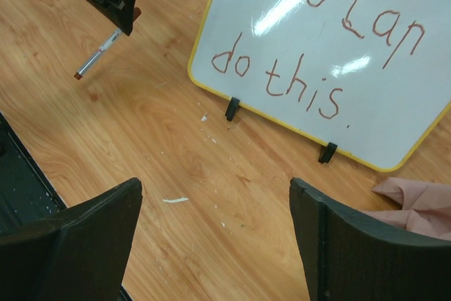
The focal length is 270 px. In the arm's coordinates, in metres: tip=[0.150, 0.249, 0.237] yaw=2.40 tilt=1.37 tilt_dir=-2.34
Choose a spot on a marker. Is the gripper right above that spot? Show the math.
Marker: pixel (116, 34)
Spot straight below the gripper: (198, 247)
Error right in the picture: about -0.140 m
Error up in the picture: about 0.289 m
Picture right, in the arm's axes = (cos(yaw), sin(yaw)) = (cos(2.40), sin(2.40)) = (-0.737, 0.675)
Picture up, in the arm's axes = (-sin(yaw), cos(yaw)) = (-0.675, -0.737)
Move = error right * picture right + error up * picture up = -0.140 * (-0.737, 0.675) + 0.289 * (-0.675, -0.737) = (-0.092, -0.307) m
New position = tip + move = (0.150, 0.249) + (-0.092, -0.307) = (0.058, -0.058) m
Distance to move = sqrt((-0.092)^2 + (-0.307)^2) = 0.320 m
Lined up (within 0.02 m)? 0.320 >= 0.02, so no
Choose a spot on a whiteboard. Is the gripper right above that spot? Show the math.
Whiteboard: pixel (352, 69)
Spot straight below the gripper: (198, 247)
Error right in the picture: about 0.187 m
Error up in the picture: about 0.208 m
Picture right, in the arm's axes = (cos(yaw), sin(yaw)) = (cos(2.40), sin(2.40)) = (-0.737, 0.675)
Picture up, in the arm's axes = (-sin(yaw), cos(yaw)) = (-0.675, -0.737)
Move = error right * picture right + error up * picture up = 0.187 * (-0.737, 0.675) + 0.208 * (-0.675, -0.737) = (-0.278, -0.027) m
New position = tip + move = (0.150, 0.249) + (-0.278, -0.027) = (-0.128, 0.222) m
Distance to move = sqrt((-0.278)^2 + (-0.027)^2) = 0.279 m
Lined up (within 0.02 m)? 0.279 >= 0.02, so no
